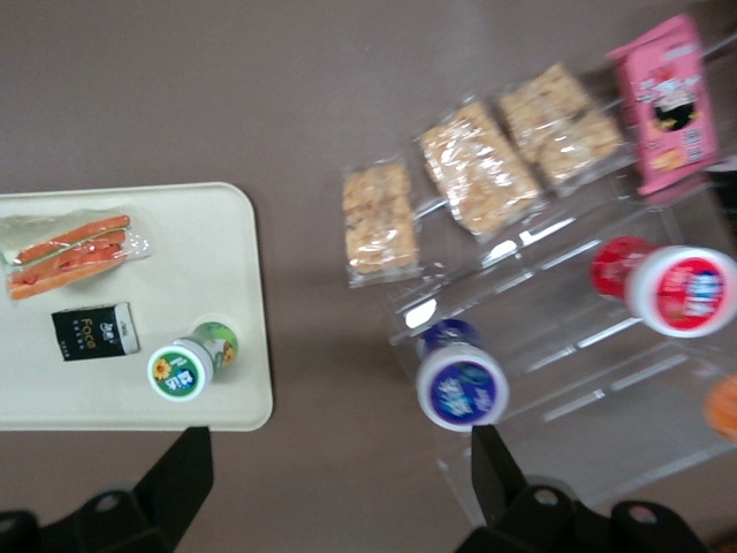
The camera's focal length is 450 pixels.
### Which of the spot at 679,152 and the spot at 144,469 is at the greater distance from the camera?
Farther: the spot at 144,469

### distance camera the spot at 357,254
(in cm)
Roughly 39.3 cm.

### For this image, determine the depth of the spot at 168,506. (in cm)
The spot at 168,506 sits about 11.0 cm away.

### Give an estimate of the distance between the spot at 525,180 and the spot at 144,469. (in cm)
It comes to 52.0 cm.

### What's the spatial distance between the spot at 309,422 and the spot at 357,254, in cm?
~21.0 cm

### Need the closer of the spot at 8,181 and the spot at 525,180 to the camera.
Going with the spot at 525,180.

